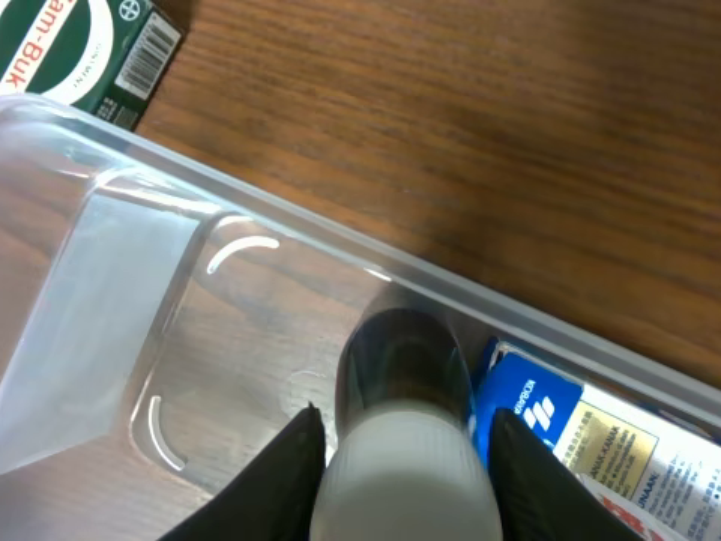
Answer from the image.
the box at [83, 51] distance along gripper axis - 12.0 cm
lateral move to align with the box at [83, 51] - Left 11.9 cm
fingertips → the container at [152, 299] - 14.9 cm
